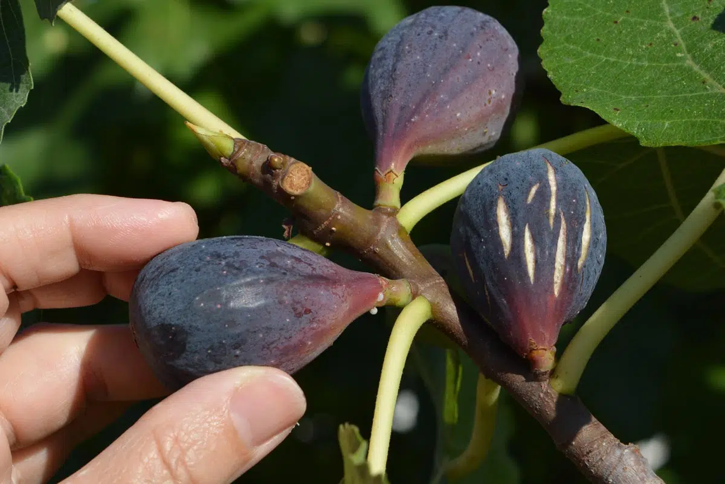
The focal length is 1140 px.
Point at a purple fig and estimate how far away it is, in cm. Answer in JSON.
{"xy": [242, 306], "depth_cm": 24.9}
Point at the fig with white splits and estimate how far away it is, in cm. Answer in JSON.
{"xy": [528, 248], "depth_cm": 25.0}
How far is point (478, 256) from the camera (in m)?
0.255
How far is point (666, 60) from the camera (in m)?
0.277
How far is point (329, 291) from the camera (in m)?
0.259
